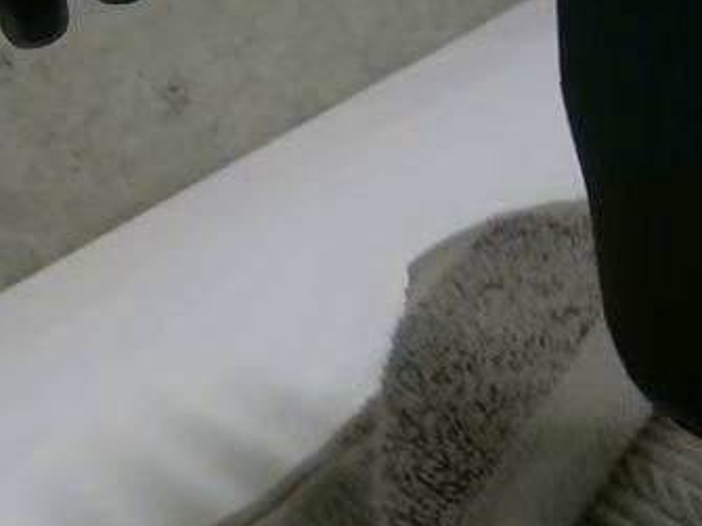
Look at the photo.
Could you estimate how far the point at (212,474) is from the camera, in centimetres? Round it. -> 25
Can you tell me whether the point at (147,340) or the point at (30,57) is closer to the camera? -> point at (147,340)
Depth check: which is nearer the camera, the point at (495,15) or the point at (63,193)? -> point at (63,193)
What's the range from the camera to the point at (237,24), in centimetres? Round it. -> 69
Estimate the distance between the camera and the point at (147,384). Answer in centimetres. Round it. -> 33
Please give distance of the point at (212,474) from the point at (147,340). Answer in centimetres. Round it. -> 14
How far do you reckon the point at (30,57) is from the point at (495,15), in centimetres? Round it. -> 47
